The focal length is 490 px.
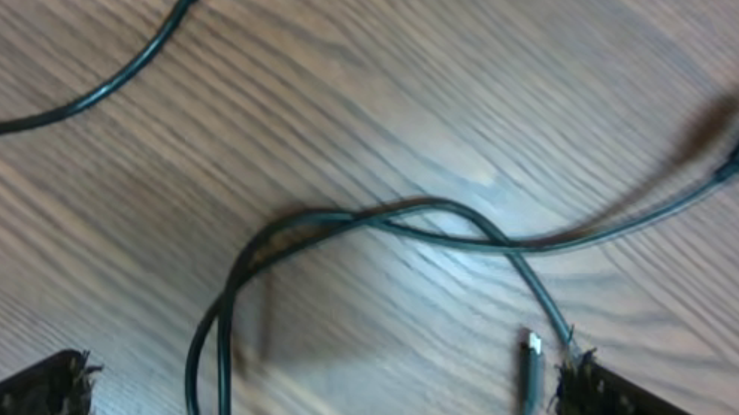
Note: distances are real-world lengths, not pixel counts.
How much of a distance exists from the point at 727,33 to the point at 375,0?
0.499 feet

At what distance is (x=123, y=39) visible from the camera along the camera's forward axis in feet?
0.609

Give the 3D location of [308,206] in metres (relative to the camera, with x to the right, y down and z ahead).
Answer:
(-0.026, 0.000, 0.199)

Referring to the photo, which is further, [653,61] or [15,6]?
[653,61]

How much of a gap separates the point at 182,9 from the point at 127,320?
0.127 m

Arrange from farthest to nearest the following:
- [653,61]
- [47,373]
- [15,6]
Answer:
1. [653,61]
2. [15,6]
3. [47,373]

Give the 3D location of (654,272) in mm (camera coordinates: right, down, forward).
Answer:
(123, 28, 220)

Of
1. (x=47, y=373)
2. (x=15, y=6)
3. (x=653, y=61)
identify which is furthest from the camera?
(x=653, y=61)

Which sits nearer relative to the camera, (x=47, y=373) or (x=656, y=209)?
(x=47, y=373)

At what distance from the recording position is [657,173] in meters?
0.218

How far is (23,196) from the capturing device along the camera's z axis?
0.602ft

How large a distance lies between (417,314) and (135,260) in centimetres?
11.9

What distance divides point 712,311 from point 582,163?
8.9 cm

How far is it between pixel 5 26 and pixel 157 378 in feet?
0.507

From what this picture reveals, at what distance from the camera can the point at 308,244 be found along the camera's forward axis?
19.7 cm

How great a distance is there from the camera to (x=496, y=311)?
0.211 meters

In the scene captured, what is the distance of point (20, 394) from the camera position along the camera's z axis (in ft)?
0.230

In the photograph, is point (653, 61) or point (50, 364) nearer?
point (50, 364)

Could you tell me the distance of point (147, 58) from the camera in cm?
18.5

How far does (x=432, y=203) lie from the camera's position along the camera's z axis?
8.02 inches

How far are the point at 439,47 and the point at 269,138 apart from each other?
79mm

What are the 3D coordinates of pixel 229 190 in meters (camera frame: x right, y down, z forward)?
(-0.057, -0.007, 0.194)

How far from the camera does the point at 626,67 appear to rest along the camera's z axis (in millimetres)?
214
